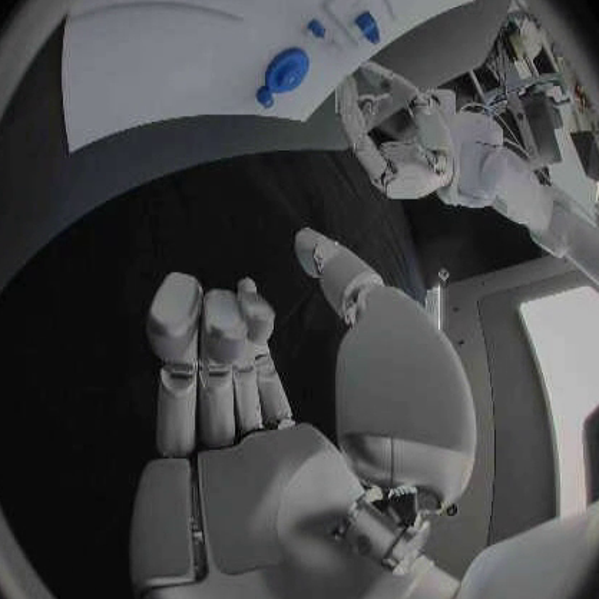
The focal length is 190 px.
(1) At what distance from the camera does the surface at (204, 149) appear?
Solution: About 0.249 m
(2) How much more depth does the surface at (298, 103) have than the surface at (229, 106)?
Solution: About 0.080 m
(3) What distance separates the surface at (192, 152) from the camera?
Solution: About 0.236 m
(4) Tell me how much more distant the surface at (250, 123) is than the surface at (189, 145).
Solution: About 0.048 m
